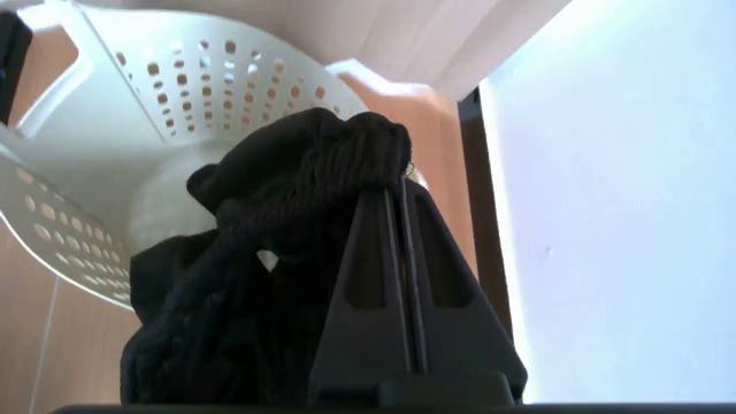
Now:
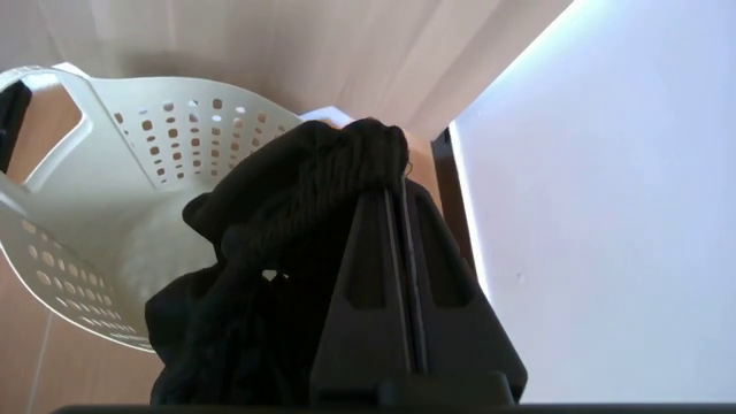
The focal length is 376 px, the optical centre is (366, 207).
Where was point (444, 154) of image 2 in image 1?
[472, 115]
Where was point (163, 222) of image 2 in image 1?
[173, 179]
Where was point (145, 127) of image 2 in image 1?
[151, 70]
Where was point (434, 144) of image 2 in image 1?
[461, 104]
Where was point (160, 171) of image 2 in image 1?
[169, 123]
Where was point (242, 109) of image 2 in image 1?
[257, 55]
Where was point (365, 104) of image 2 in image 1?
[390, 56]
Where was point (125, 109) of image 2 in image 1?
[128, 49]
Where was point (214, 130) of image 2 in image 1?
[226, 78]
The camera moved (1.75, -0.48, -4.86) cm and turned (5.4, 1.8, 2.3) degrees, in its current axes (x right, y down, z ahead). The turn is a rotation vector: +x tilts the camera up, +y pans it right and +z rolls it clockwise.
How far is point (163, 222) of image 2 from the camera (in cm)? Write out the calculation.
Same point in image 1: (173, 179)
Lens distortion: small
With the camera's turn undone = (173, 179) rotated by (-5.4, -1.8, -2.3) degrees = (158, 222)
Parallax in x = 158 - 163 = -5 px, too small to triangulate
Depth ≈ 72.4 cm
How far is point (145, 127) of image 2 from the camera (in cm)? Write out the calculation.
Same point in image 1: (151, 70)
Lens distortion: small
With the camera's turn undone = (151, 70) rotated by (-5.4, -1.8, -2.3) degrees = (137, 116)
Parallax in y = 116 - 127 = -11 px
Pixels from centre = 116 - 207 = -91 px
Depth = (focal length · move down - pixels from centre · move ahead) / parallax = (376 · (-0.48) - (-91) · (-4.86)) / (-11) = (-180.48 - 442.26) / (-11) = -622.74 / (-11) = 56.6 cm
